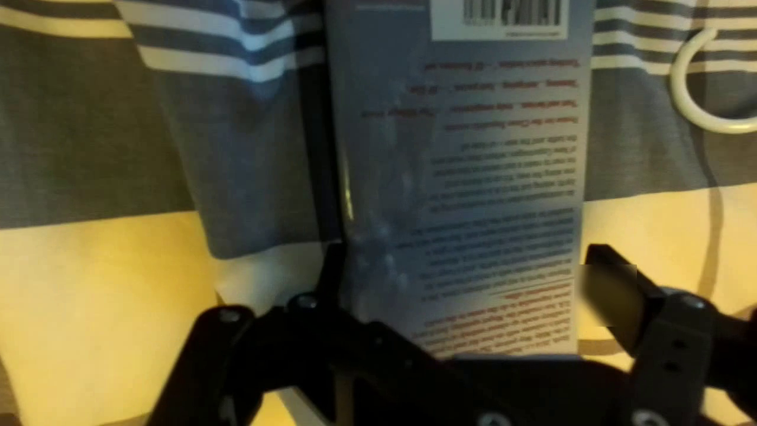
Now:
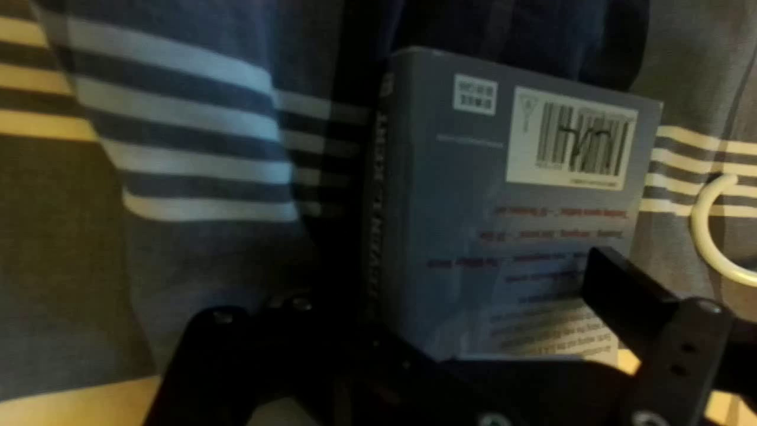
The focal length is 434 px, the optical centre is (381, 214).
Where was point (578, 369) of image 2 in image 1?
on the gripper
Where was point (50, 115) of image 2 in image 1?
[94, 19]
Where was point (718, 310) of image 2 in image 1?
on the gripper
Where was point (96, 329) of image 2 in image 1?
[150, 176]
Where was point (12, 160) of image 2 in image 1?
[75, 54]
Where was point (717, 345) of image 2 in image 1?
on the gripper
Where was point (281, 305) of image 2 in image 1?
on the gripper
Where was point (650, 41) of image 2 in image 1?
out of view
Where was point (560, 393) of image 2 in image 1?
on the gripper
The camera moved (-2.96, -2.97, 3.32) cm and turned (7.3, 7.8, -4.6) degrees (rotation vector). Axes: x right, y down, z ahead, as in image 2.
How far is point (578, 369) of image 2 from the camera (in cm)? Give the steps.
In image 1: it moves with the camera, so can't triangulate
Estimated depth ≈ 9.3 cm
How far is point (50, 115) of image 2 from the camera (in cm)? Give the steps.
In image 1: (94, 19)
Lens distortion: small
Without the rotation = (94, 19) rotated by (-7.3, -7.8, 4.6) degrees = (35, 41)
Shift in y = 41 − 115 = -74 px
Pixels from centre = 41 − 214 = -173 px
Depth = (focal length × move down − pixels from centre × move ahead) / shift = (434 × (-2.97) − (-173) × 3.32) / (-74) = (-1288.98 − (-574.36)) / (-74) = -714.62 / (-74) = 9.7 cm
